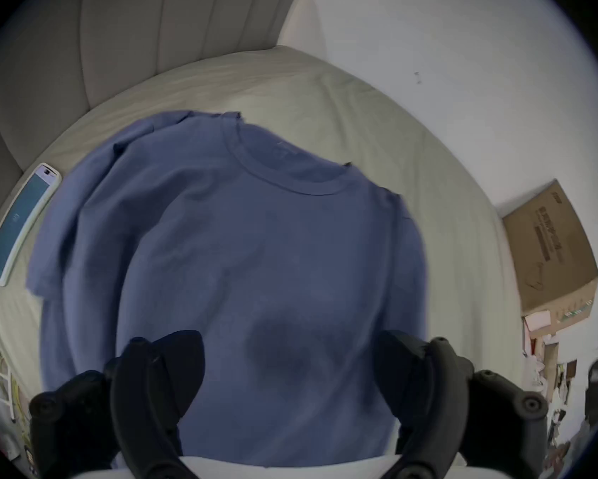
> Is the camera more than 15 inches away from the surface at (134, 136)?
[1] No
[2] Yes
1
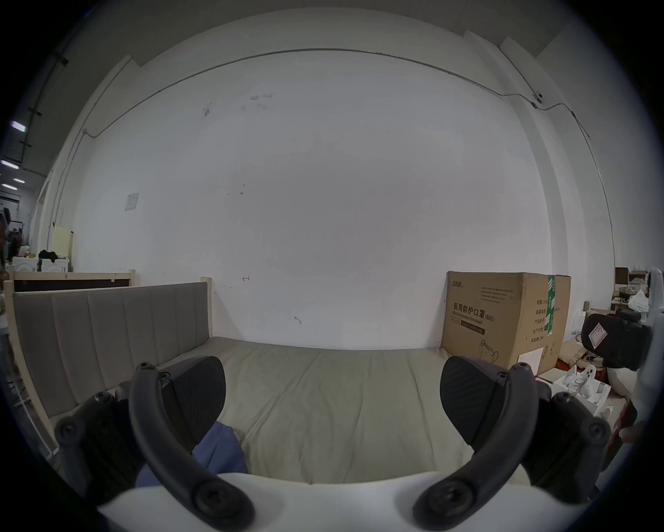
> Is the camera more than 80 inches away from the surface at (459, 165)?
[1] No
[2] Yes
1
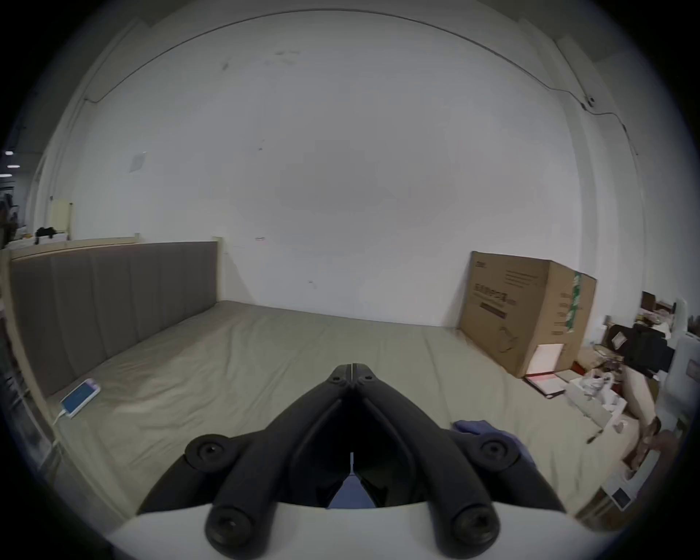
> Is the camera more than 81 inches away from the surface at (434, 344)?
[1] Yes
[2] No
2
